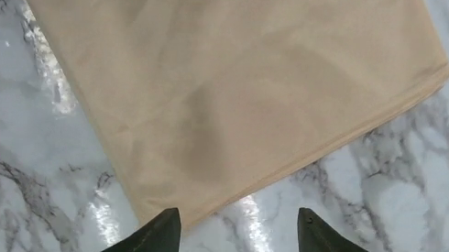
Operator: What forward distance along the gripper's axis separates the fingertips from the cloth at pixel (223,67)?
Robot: 133 millimeters.
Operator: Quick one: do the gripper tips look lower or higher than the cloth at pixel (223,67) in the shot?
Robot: Lower.
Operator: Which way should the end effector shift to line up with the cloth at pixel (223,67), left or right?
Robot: Left.
